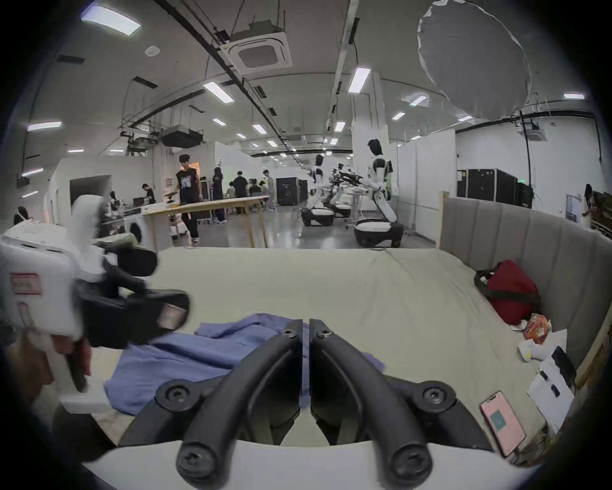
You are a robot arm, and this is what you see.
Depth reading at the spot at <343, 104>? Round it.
5.7 m

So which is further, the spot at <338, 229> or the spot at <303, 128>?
the spot at <303, 128>

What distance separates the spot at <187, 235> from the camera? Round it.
3.6 m

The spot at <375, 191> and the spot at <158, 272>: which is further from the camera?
the spot at <375, 191>

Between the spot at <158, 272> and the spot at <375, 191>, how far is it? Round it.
2.5 m

